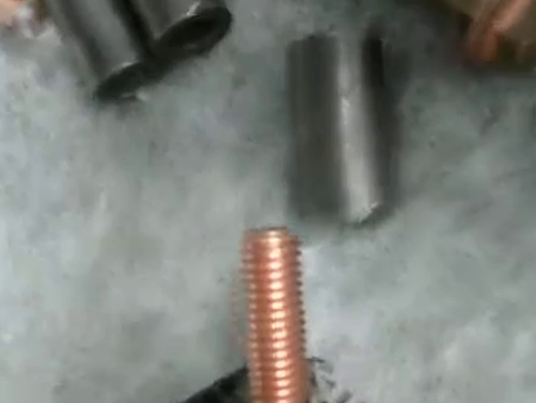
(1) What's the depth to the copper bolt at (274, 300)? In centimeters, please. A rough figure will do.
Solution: 11cm
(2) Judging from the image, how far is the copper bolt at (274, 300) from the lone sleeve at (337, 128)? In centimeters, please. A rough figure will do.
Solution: 3cm
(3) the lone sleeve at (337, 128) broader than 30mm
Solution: no
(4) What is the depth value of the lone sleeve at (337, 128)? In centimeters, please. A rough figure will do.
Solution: 12cm
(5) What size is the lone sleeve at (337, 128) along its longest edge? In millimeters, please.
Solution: 33mm
